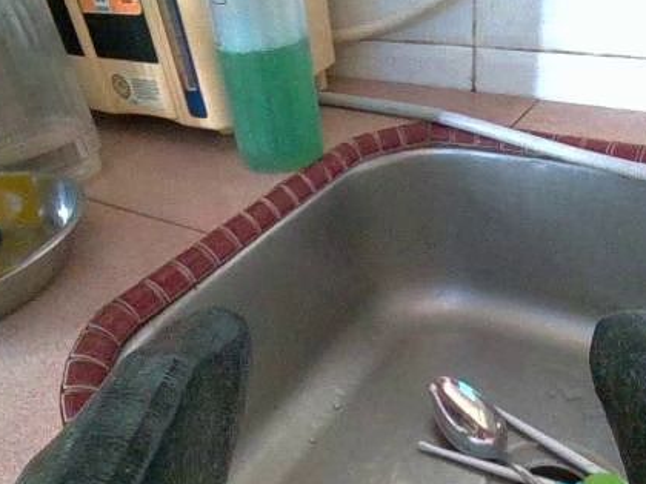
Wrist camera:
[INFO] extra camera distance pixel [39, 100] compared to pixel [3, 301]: 11.4 cm.
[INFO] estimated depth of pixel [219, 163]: 45.5 cm.
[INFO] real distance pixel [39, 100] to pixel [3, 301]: 17.0 cm.
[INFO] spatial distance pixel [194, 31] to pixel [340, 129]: 12.4 cm.
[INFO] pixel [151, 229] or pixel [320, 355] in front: Pixel [151, 229].
